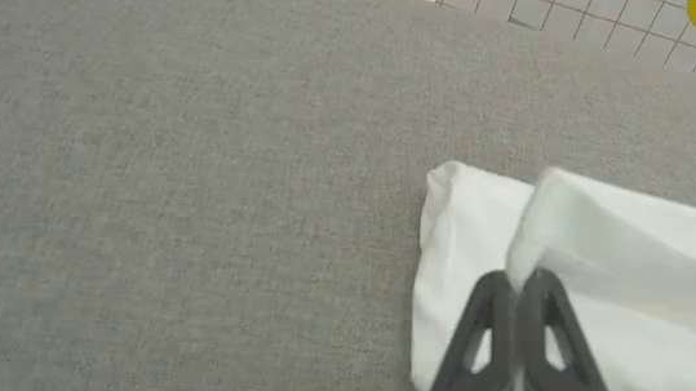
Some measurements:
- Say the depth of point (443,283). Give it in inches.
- 8.5 inches from the camera.
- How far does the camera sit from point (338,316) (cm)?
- It's 21.7 centimetres away.
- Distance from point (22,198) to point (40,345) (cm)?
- About 6.0 centimetres, straight-line.
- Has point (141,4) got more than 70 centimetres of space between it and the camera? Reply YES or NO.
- NO
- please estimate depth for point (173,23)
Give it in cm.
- 32.4 centimetres.
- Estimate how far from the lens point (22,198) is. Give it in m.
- Close to 0.241 metres.
